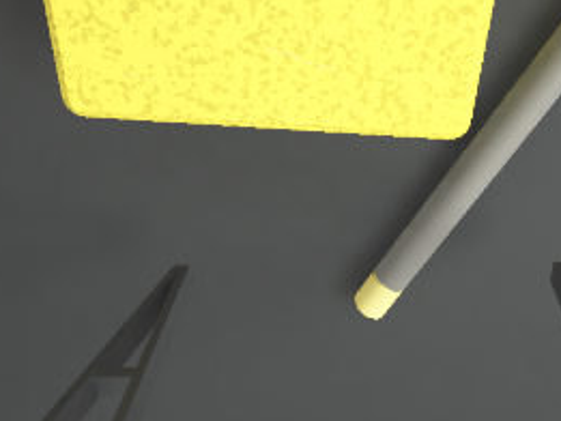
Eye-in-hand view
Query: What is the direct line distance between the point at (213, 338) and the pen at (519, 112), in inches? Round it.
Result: Close to 4 in.
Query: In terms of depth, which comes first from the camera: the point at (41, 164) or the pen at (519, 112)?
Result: That's the pen at (519, 112).
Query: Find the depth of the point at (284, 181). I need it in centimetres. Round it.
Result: Its depth is about 13 cm.
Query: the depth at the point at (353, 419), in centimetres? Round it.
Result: Looks like 18 cm.
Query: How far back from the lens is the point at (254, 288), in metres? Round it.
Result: Somewhere near 0.15 m.
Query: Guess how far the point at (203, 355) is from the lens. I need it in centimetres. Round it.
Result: Maybe 17 cm.
